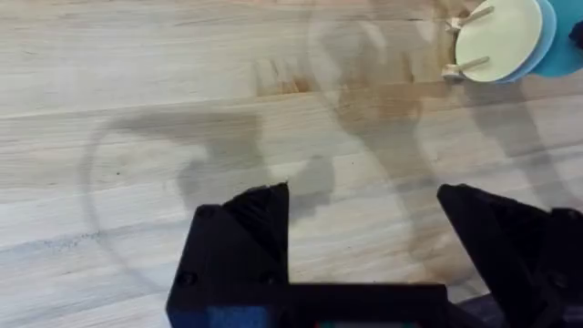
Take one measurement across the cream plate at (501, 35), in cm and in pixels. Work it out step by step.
Physical size ≈ 10.9 cm
Edge pixels: (456, 41), (537, 41)
Size in the image = 537 - 456 = 81 px
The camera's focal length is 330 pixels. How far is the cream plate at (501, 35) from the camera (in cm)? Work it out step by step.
Depth = focal length * physical size / size in the image = 330 * 10.9 / 81 = 44.4 cm
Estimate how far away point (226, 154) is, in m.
0.425
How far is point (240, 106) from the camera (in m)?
0.425
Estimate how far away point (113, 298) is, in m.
0.399
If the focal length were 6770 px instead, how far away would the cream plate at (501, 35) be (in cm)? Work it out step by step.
Depth = focal length * physical size / size in the image = 6770 * 10.9 / 81 = 911.0 cm
